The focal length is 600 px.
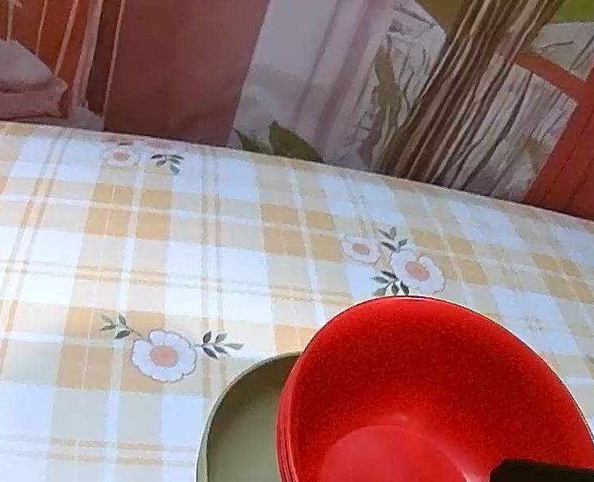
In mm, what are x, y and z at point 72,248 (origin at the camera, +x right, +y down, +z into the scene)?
(-118, 1, 301)

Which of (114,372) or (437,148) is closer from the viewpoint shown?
(114,372)

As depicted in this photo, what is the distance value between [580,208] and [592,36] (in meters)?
0.188

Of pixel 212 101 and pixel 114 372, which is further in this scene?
pixel 212 101

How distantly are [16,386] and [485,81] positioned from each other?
40.5 cm

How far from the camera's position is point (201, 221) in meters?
0.343

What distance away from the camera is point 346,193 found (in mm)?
410

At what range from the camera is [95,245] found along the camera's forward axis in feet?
1.007

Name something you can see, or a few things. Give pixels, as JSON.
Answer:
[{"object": "olive green dish", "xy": [243, 446]}]

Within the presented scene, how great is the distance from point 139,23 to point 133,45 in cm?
1.9

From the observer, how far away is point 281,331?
0.297m

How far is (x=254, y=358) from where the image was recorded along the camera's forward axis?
28.0cm

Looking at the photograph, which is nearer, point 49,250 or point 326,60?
point 49,250

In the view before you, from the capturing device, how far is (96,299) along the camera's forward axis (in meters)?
0.280

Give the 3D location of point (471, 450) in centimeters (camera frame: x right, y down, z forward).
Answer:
(6.0, 7.1, 19.0)

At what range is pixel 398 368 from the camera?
190 millimetres

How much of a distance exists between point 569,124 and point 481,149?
84mm

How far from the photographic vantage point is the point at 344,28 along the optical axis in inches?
16.97
